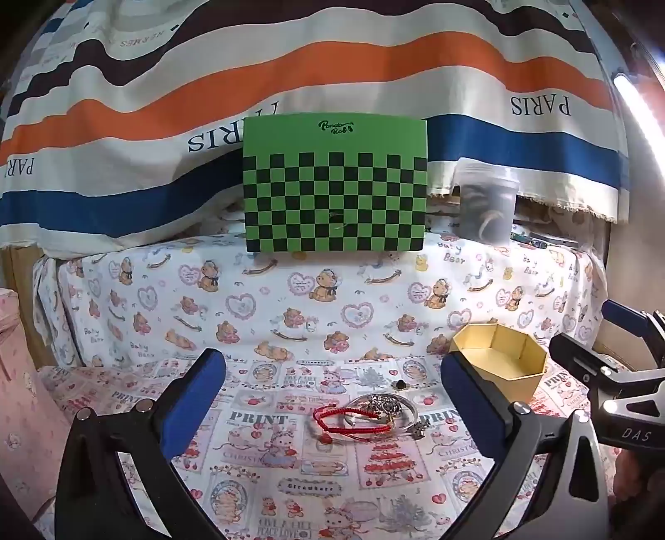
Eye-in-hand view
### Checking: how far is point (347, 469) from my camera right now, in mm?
The depth is 152 mm.

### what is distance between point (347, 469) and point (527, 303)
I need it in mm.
Somewhere around 324 mm.

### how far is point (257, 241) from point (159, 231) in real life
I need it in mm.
The distance is about 176 mm.

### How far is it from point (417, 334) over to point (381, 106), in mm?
roughly 323 mm

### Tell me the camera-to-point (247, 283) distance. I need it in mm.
Depth: 266 mm.

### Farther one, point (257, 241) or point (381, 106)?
Point (381, 106), it's more distant.

